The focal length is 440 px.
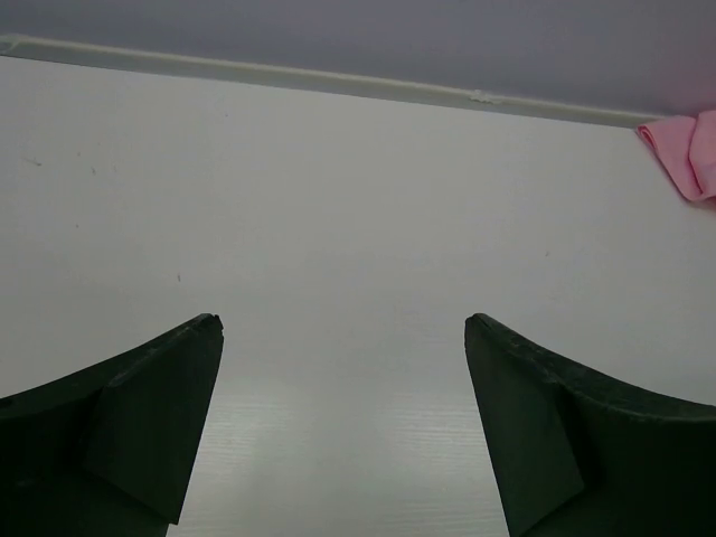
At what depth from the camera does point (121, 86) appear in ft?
1.536

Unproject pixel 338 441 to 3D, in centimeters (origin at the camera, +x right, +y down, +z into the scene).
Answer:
(-1.8, 13.4, 35.2)

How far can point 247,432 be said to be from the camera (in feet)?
1.133

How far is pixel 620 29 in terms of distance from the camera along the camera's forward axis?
1.555 ft

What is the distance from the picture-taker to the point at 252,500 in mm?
326

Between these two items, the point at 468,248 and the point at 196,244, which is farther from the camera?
the point at 468,248

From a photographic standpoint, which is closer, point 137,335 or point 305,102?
point 137,335

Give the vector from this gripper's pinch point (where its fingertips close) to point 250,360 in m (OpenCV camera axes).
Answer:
(-0.088, 0.056, 0.219)

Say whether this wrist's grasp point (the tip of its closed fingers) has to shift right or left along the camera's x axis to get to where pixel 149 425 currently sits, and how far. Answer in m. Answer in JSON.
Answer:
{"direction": "left", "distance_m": 0.043}

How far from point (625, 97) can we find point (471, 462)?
1.632 ft

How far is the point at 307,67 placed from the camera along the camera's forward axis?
0.526 meters

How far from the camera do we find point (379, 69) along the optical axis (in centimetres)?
52.7

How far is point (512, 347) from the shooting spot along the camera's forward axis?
0.357 feet

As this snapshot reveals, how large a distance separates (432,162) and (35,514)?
1.528 ft

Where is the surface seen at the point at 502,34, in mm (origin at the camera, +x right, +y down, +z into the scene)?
(158, -267, 482)

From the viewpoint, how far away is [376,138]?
0.488 m

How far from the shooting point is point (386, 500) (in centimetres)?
34.0

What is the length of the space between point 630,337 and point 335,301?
295 mm

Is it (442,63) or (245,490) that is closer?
(245,490)

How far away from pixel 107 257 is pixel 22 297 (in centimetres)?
7.1

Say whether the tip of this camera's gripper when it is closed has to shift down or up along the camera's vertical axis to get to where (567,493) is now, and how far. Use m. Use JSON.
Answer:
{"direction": "down", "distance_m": 0.023}

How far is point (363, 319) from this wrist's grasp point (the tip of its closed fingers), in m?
0.250

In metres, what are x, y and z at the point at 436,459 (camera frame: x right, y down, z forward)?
(0.062, 0.151, 0.358)

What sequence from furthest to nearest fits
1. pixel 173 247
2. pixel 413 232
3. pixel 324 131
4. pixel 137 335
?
pixel 324 131 → pixel 413 232 → pixel 173 247 → pixel 137 335

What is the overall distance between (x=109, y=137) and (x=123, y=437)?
442 mm

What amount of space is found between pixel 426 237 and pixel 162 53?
0.377 m

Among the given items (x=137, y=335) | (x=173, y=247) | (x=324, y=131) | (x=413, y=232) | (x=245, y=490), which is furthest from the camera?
(x=324, y=131)
